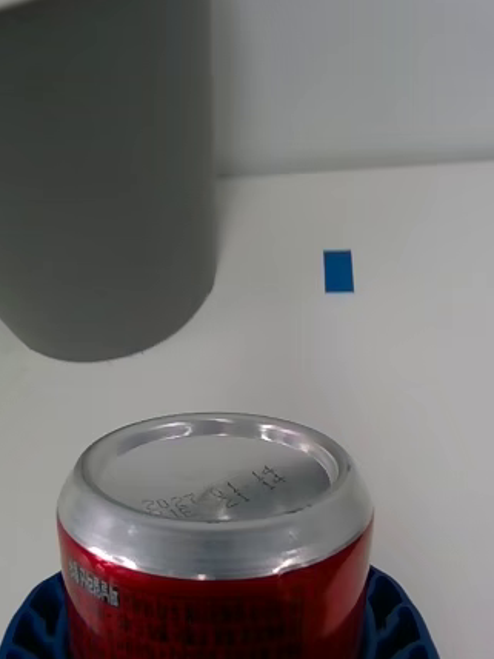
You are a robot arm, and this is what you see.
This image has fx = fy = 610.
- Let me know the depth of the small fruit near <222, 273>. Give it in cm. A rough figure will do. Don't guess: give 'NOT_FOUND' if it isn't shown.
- NOT_FOUND
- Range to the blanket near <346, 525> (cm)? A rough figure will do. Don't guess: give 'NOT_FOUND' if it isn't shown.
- NOT_FOUND
